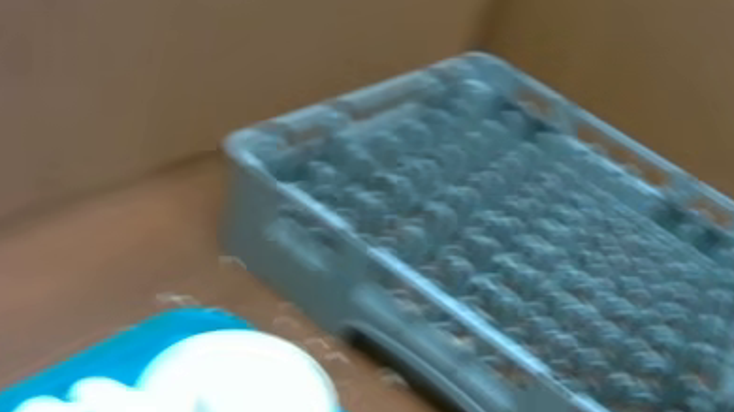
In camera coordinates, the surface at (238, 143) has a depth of 545mm.
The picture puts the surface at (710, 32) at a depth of 830mm.
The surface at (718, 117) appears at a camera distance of 852mm.
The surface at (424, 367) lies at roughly 485mm from the camera.
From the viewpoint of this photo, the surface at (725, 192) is 875mm away.
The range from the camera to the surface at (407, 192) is 669mm.
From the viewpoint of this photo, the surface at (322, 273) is 521mm away.
